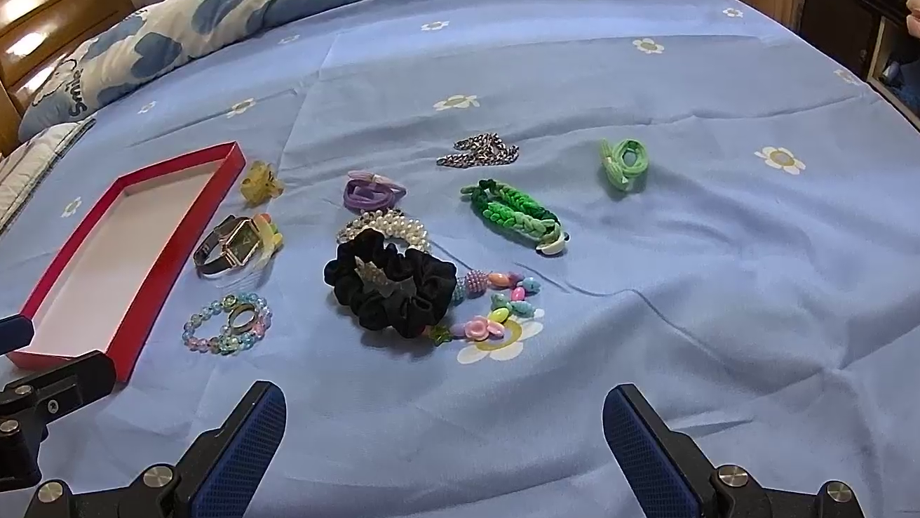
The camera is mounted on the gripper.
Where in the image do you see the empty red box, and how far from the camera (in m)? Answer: (80, 234), 0.381m
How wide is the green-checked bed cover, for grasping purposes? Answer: I don't see the green-checked bed cover anywhere in the frame.
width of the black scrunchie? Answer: Just about 0.053m.
